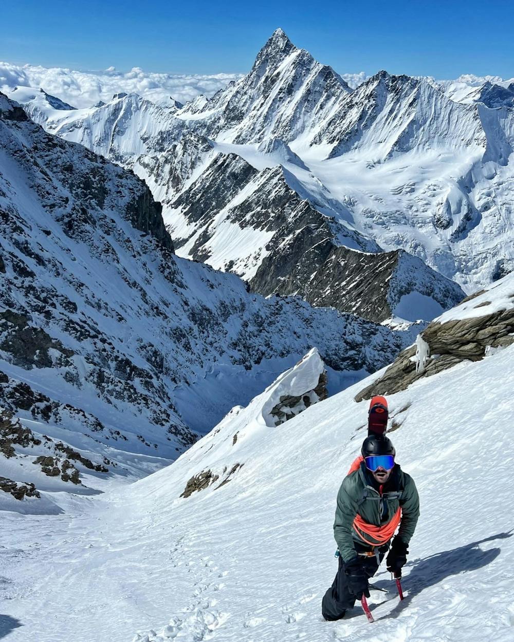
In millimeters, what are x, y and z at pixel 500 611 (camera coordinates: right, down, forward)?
(2230, 2663, 5273)

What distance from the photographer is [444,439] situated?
12484 millimetres

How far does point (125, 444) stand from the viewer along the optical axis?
55.5 meters

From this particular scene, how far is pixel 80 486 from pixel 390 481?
107 ft

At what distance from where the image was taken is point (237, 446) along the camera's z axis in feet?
94.1

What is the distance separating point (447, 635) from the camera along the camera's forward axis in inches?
207

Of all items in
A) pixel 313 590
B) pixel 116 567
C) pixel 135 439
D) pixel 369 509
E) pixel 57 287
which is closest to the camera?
pixel 369 509

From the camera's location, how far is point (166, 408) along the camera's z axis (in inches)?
2938

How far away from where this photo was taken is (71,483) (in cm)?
3519

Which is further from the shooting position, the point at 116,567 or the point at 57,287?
the point at 57,287

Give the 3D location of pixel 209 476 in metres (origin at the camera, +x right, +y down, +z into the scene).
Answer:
(-2.16, 7.16, 26.44)

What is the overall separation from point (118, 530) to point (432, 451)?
13085 millimetres

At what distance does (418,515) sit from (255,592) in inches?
147

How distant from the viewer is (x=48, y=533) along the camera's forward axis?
786 inches

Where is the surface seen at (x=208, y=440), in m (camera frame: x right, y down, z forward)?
(-3.25, 8.09, 38.97)

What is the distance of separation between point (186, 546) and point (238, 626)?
21.6 feet

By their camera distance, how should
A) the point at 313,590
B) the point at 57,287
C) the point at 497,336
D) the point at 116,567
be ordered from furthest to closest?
the point at 57,287, the point at 497,336, the point at 116,567, the point at 313,590

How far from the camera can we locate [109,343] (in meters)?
72.1

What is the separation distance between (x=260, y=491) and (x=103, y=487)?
2306cm

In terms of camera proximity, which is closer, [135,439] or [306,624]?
[306,624]

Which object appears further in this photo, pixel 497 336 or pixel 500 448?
pixel 497 336

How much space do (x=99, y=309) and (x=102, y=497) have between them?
47163 millimetres

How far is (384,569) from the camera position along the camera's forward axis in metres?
8.30
